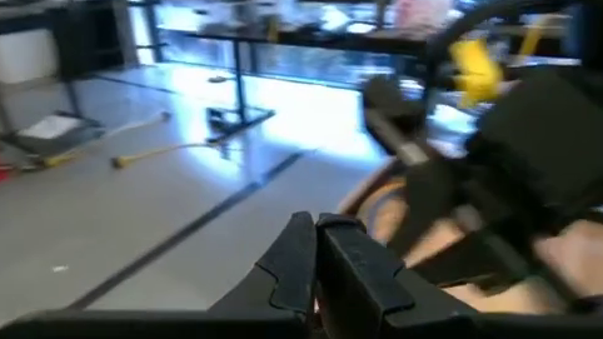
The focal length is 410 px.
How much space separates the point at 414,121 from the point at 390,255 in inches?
6.22

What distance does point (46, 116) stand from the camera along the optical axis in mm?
3111

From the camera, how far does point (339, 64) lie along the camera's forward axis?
148.57 inches

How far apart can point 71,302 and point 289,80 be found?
2969mm

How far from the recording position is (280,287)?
6.5 cm

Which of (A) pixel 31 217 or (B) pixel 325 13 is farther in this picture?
(B) pixel 325 13

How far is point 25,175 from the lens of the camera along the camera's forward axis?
100.74 inches

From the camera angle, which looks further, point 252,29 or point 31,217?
point 252,29

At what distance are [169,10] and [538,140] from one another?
4.697 m

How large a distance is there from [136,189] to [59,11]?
140.8cm

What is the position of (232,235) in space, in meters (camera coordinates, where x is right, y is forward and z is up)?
(-0.351, 1.999, -0.330)

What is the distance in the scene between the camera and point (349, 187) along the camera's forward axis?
242.2cm

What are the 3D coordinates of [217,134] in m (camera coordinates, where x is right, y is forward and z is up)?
(-0.671, 3.139, 0.276)

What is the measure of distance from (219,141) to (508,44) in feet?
7.589

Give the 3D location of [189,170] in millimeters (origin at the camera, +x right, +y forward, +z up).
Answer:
(-740, 2608, -8)

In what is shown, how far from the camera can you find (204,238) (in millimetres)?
1974

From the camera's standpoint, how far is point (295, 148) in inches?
114.82

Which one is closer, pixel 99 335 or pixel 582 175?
pixel 99 335

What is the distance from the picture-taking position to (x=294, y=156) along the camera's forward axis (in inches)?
109.93

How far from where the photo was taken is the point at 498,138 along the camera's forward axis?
0.179 m

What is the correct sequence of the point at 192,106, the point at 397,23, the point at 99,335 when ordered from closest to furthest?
the point at 99,335 → the point at 397,23 → the point at 192,106

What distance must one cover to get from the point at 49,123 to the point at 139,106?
2.901 ft

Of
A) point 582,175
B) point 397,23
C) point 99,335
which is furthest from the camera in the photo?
point 397,23
